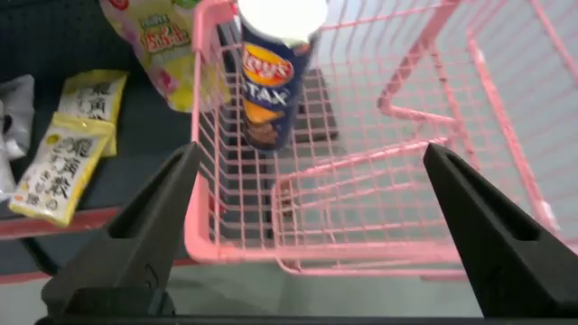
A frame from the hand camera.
The distance between the camera and the point at column 164, row 88 comes out to 0.51 m.
Seen from the camera, the point at column 20, row 134 lies at a depth of 0.56 m.
Behind the point at column 47, row 154, at a greater camera distance, sits the point at column 409, row 289, by 0.33 m.
From the viewpoint of this photo, the point at column 225, row 37 is 0.44 m away.
Out of the point at column 355, row 298 and the point at column 14, row 234, the one further from the camera is the point at column 355, row 298.
The Euclidean distance from the point at column 225, row 37 to the point at column 14, row 234 measures 0.52 m.
